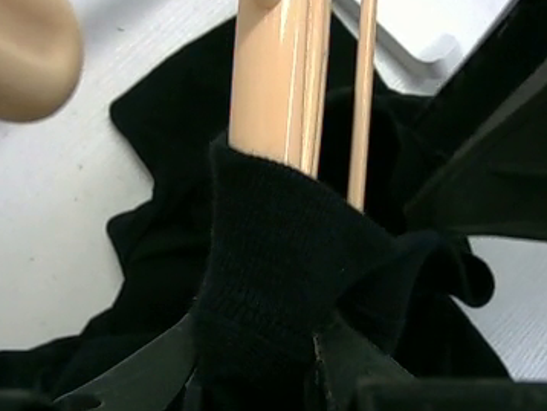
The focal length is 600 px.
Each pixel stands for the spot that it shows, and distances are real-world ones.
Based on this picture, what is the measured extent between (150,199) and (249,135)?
280mm

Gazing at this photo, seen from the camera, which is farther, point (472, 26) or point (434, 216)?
point (472, 26)

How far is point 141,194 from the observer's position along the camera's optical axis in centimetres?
38.3

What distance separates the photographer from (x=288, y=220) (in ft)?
0.34

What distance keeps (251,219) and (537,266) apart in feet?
1.11

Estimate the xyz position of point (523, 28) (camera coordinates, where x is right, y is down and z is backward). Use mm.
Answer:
(97, -69, -231)

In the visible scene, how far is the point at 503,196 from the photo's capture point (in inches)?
7.29

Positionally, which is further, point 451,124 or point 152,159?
point 152,159

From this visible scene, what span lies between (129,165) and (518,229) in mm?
265

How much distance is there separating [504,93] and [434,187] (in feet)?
0.24

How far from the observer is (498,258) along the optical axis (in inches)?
15.35

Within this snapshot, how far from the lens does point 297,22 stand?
0.367 ft

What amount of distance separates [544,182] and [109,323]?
25.8 centimetres

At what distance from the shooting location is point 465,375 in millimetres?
355

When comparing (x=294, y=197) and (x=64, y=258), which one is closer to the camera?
(x=294, y=197)

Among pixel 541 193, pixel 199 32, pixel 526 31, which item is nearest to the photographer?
pixel 541 193

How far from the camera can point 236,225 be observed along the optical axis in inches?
4.12

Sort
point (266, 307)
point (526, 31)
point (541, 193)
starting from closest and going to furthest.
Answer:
1. point (266, 307)
2. point (541, 193)
3. point (526, 31)

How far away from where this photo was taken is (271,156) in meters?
0.11

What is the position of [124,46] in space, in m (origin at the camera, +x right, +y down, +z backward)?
(-0.100, -0.107, -0.408)

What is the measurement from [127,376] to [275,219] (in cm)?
3.6

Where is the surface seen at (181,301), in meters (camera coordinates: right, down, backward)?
(-0.052, 0.055, -0.340)

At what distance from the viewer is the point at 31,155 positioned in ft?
1.26
